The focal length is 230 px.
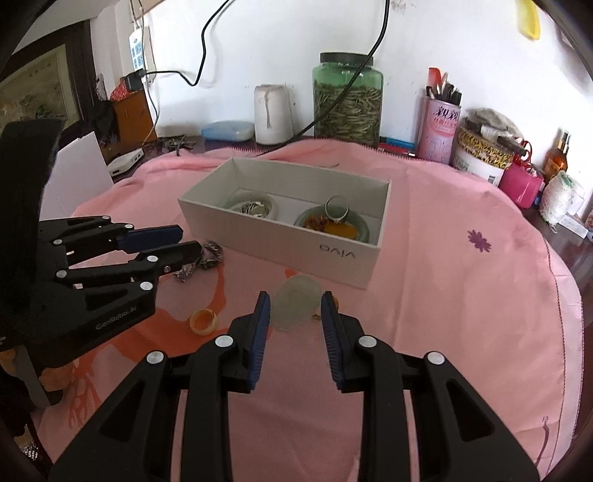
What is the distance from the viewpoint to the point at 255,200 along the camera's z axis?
0.263 m

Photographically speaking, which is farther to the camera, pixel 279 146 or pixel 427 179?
pixel 279 146

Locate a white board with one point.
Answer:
(79, 174)

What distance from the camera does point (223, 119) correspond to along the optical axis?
0.474 metres

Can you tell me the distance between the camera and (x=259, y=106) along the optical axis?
355 millimetres

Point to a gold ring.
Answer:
(203, 322)

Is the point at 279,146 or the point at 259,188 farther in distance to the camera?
the point at 279,146

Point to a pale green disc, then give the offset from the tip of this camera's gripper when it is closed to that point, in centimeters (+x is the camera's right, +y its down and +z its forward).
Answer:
(296, 304), offset (0.0, -0.2, -0.4)

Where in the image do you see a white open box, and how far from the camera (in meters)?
(281, 237), 0.170 meters

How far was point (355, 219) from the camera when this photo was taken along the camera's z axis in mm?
212

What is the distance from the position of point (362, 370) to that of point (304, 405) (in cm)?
7.7

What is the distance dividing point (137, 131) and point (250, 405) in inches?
90.10

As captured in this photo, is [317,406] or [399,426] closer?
[399,426]

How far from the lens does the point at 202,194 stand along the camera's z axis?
0.227 meters

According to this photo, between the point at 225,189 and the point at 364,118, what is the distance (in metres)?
0.227

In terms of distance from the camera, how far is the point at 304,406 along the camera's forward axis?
0.370ft

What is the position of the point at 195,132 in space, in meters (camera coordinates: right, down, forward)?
(-0.272, -0.301, 0.530)

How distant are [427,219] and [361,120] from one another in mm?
181

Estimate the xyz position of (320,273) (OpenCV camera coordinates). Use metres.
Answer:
(0.021, 0.025, 0.180)

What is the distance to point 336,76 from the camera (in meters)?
0.270

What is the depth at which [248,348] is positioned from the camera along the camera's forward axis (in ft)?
0.241
